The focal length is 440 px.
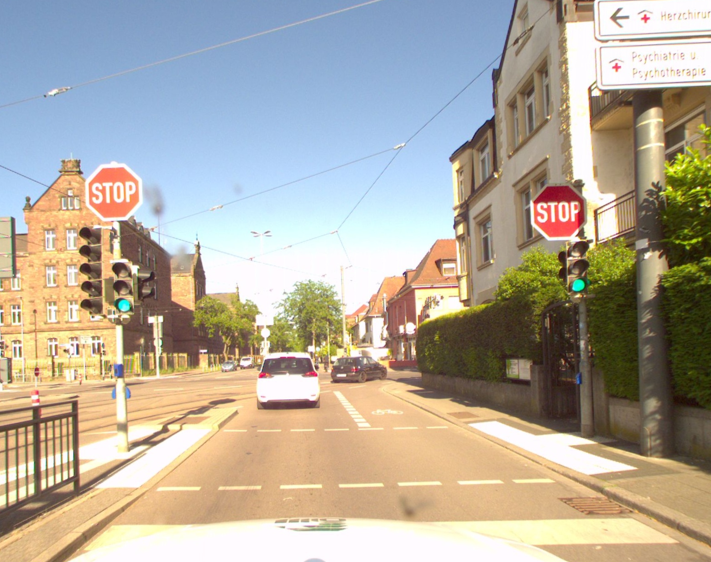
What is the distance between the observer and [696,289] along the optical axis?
5.64 m

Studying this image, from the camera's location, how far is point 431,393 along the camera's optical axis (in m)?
15.0

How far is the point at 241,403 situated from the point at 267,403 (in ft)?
7.33

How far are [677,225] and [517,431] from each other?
12.8 ft

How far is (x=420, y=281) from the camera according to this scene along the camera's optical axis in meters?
43.0

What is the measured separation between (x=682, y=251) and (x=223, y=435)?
7.63m

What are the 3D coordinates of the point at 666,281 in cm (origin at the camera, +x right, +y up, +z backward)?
(378, -5, -600)

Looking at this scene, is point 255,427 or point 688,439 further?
point 255,427

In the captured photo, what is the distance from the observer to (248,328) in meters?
75.5

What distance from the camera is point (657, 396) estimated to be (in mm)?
5985

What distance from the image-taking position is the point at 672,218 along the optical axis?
246 inches

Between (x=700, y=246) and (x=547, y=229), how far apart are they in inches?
79.6

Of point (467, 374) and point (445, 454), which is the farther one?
point (467, 374)

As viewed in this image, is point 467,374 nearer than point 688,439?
No

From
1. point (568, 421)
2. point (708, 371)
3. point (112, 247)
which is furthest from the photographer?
point (568, 421)

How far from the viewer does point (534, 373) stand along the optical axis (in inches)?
370

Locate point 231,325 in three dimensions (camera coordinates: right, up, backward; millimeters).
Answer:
(-22255, -7685, -76594)

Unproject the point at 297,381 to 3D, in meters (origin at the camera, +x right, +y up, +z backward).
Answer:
(-1.60, -2.68, -11.63)

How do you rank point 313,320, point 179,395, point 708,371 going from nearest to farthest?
1. point 708,371
2. point 179,395
3. point 313,320

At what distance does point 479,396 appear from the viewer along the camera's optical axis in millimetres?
12249

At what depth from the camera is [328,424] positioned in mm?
9220

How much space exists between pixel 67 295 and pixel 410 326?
3557 centimetres

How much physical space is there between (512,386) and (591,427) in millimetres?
3085
